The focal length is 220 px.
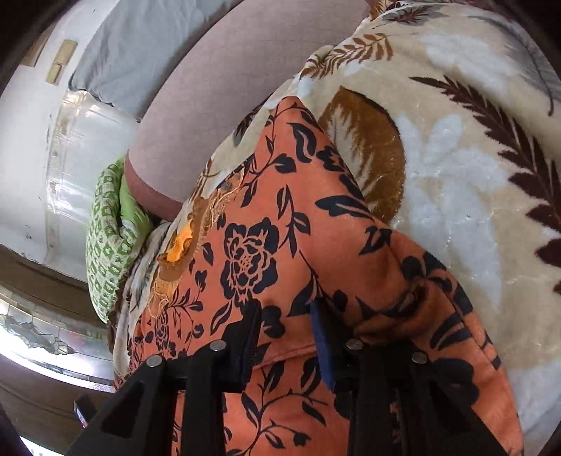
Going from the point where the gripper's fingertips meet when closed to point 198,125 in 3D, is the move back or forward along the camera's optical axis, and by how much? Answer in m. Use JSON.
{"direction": "forward", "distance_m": 0.241}

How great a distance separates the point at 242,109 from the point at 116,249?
18.47 inches

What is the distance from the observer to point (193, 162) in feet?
1.37

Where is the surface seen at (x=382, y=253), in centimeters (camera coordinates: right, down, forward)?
(4.5, 0.3, 9.1)

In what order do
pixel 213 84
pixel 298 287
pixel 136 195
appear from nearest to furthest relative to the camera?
pixel 298 287 < pixel 213 84 < pixel 136 195

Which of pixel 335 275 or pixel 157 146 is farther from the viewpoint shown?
pixel 157 146

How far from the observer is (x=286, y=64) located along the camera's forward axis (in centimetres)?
30.2

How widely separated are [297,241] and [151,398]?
0.11 metres

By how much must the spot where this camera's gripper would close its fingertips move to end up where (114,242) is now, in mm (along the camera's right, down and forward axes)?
(-453, -46, 320)

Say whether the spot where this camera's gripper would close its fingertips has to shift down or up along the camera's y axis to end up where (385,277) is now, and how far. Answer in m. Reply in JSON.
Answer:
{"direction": "up", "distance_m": 0.022}

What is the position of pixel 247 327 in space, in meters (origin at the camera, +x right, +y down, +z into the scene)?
(-0.016, 0.037, 0.094)

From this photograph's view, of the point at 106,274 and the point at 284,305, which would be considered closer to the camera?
the point at 284,305

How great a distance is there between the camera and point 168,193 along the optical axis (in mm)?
456

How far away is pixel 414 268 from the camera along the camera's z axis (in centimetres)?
8.5

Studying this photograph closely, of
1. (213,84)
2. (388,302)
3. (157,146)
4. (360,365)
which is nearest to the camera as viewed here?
(360,365)

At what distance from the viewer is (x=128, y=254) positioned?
45.1 centimetres

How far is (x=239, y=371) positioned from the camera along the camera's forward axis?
0.230 ft

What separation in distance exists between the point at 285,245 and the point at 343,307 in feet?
0.17

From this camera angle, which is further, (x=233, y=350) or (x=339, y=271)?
(x=339, y=271)

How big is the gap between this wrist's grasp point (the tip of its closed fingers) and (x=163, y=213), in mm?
494

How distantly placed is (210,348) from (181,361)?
0.62 inches

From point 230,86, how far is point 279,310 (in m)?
0.42

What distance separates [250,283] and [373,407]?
0.11 m

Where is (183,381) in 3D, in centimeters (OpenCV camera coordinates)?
(-3.9, 5.3, 6.5)

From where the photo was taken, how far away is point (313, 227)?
0.12 metres

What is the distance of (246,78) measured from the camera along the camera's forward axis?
12.50 inches

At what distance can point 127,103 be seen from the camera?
1.194 ft
